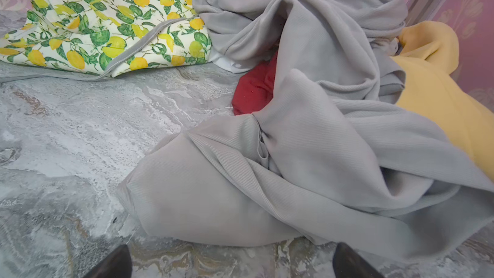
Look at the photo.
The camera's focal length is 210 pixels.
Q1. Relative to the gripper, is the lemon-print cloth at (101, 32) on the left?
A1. Yes

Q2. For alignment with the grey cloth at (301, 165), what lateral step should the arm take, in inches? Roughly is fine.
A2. Close to 2 in to the right.

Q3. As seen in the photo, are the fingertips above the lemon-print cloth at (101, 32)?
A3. No.

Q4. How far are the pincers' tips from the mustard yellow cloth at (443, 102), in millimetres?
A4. Estimated at 206 mm.

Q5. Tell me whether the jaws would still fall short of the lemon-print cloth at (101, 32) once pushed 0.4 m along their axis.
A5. No

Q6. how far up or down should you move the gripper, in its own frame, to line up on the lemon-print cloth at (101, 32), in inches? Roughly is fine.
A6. Go 3 in up.

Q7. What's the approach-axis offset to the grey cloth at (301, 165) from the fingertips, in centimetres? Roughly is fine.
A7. The grey cloth at (301, 165): 7 cm.

